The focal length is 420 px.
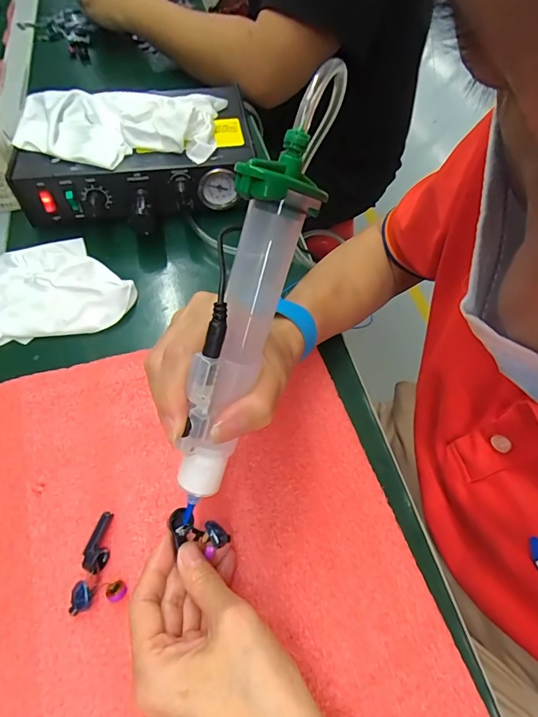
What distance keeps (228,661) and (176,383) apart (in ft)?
0.409

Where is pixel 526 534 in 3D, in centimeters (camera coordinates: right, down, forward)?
(14.4, 9.9, 23.8)

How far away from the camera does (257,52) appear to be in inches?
21.44

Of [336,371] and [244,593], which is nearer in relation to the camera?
[244,593]

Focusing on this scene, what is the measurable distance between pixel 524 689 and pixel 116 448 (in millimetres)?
377

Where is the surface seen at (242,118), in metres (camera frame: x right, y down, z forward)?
(-0.028, -0.260, 0.460)

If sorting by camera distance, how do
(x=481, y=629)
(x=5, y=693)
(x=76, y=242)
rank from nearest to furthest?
(x=5, y=693) → (x=481, y=629) → (x=76, y=242)

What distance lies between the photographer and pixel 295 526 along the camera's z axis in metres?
0.279

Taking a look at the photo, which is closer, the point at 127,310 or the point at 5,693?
the point at 5,693

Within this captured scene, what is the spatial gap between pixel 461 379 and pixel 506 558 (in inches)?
4.37

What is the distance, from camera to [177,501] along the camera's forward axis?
284mm

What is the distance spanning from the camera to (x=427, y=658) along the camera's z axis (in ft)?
0.790

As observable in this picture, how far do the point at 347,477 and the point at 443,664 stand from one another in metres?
0.115

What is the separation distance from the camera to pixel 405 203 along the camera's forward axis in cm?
34.5

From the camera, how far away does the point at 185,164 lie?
0.407 m

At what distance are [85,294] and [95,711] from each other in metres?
0.284

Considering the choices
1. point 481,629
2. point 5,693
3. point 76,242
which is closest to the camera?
point 5,693

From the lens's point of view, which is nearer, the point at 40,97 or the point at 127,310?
the point at 127,310

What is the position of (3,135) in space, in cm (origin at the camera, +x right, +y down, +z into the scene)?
(-25.1, -21.2, 40.3)

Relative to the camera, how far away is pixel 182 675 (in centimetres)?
18.8

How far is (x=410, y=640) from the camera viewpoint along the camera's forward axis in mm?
246

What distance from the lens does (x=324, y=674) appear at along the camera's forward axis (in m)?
0.236

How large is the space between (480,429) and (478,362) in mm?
43
